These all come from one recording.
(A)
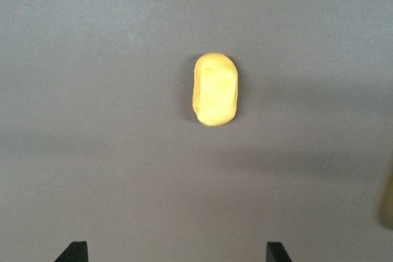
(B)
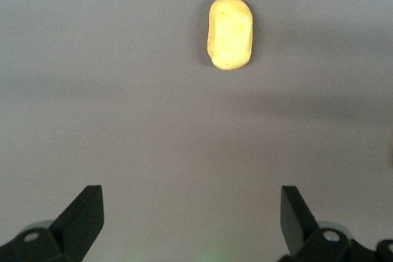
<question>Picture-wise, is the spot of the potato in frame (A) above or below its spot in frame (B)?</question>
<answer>below</answer>
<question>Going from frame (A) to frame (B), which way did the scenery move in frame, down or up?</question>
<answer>up</answer>
